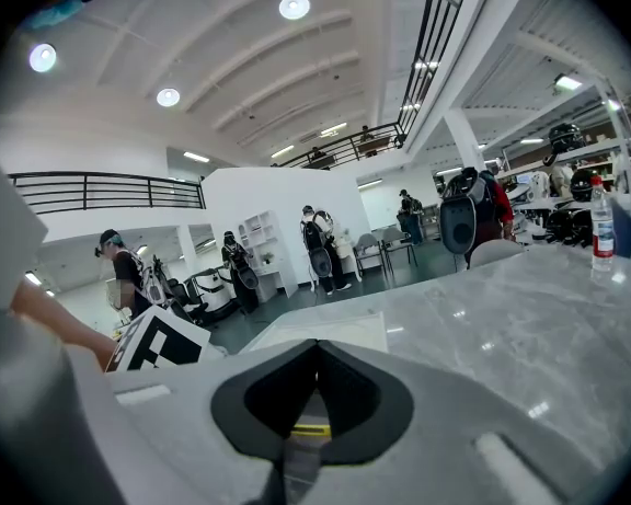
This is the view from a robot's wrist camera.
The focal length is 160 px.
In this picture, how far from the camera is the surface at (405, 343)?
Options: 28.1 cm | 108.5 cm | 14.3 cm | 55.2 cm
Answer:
28.1 cm
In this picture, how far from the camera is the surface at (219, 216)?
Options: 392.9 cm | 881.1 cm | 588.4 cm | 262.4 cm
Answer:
392.9 cm
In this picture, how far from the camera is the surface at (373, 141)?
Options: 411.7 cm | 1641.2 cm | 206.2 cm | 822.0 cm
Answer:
411.7 cm
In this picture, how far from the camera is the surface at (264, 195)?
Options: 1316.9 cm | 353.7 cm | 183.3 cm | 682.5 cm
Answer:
353.7 cm
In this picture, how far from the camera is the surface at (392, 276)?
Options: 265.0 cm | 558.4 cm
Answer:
265.0 cm
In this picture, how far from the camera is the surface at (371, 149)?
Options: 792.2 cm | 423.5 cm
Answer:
423.5 cm
